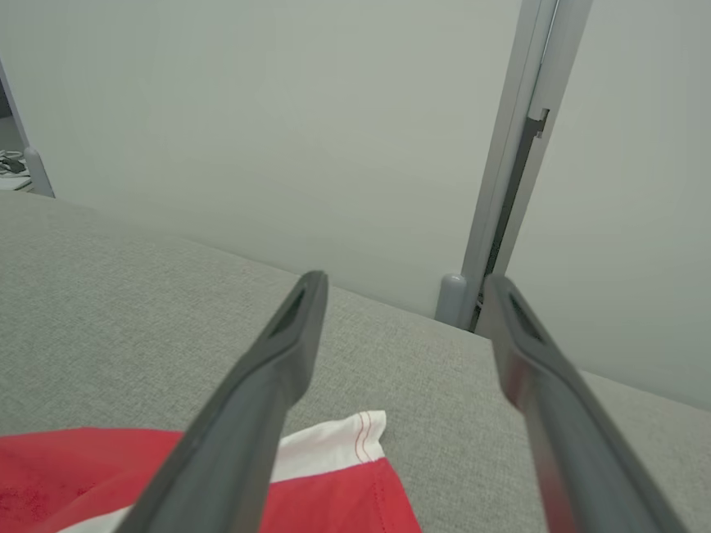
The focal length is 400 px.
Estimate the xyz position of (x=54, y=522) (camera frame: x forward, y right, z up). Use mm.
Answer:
(157, -112, -95)

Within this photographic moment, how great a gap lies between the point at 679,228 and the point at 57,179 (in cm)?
118.0

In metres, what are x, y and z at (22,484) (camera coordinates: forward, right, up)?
(0.180, -0.140, -0.092)

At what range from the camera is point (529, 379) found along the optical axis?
0.236 feet

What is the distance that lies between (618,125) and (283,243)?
53.8cm

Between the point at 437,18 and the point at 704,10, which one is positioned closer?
the point at 704,10

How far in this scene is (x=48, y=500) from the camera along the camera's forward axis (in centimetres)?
17.7

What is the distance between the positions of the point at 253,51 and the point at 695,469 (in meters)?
0.656

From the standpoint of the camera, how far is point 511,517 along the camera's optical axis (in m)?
0.199

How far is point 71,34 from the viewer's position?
28.15 inches

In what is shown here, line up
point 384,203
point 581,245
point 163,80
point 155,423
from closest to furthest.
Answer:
point 155,423, point 581,245, point 384,203, point 163,80

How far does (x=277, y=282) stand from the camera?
385 mm

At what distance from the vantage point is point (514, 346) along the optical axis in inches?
3.01

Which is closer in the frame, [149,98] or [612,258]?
[612,258]

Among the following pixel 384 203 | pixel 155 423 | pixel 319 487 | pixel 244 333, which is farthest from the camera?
pixel 384 203

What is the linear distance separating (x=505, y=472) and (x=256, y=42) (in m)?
0.588

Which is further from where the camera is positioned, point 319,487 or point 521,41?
point 521,41

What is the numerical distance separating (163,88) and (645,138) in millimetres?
703

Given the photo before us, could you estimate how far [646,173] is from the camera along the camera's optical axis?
40.5 cm

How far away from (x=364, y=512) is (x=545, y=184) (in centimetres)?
42.0

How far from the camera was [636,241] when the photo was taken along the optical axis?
17.46 inches

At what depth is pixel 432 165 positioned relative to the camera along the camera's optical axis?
0.527 m

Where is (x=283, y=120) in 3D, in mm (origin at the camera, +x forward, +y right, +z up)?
(603, -106, 215)
